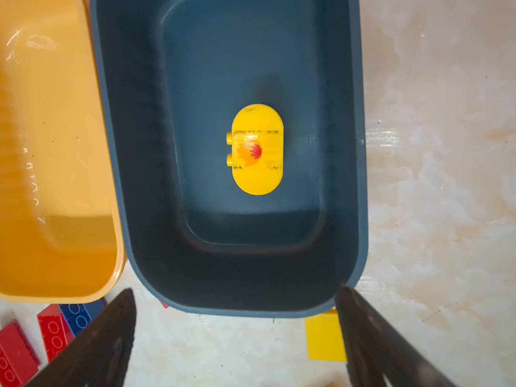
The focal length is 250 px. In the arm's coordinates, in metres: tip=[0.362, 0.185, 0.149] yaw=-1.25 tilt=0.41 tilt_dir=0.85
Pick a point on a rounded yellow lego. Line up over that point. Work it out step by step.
Rounded yellow lego: at (256, 136)
Where the gripper would land: (266, 202)
Gap right in the image ≈ -0.005 m
Gap up in the image ≈ 0.055 m
Image right, in the arm's axes = (cos(yaw), sin(yaw)) = (cos(-1.25), sin(-1.25)) = (0.315, -0.949)
Image up, in the arm's axes = (-sin(yaw), cos(yaw)) = (0.949, 0.315)
Move = gap right × image right + gap up × image up = -0.005 × (0.315, -0.949) + 0.055 × (0.949, 0.315) = (0.051, 0.022) m
Goal = tip + move = (0.362, 0.185) + (0.051, 0.022) = (0.413, 0.207) m
Length of the move = √(0.051² + 0.022²) = 0.056 m
Lined up already (within 0.02 m)? 0.056 ≥ 0.02, so no
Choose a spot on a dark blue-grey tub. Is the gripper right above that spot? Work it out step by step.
Dark blue-grey tub: at (226, 26)
Where the gripper would land: (266, 202)
Gap right in the image ≈ -0.035 m
Gap up in the image ≈ 0.140 m
Image right, in the arm's axes = (cos(yaw), sin(yaw)) = (cos(-1.25), sin(-1.25)) = (0.315, -0.949)
Image up, in the arm's axes = (-sin(yaw), cos(yaw)) = (0.949, 0.315)
Move = gap right × image right + gap up × image up = -0.035 × (0.315, -0.949) + 0.140 × (0.949, 0.315) = (0.122, 0.077) m
Goal = tip + move = (0.362, 0.185) + (0.122, 0.077) = (0.484, 0.262) m
Length of the move = √(0.122² + 0.077²) = 0.144 m
Lined up (within 0.02 m)? 0.144 ≥ 0.02, so no
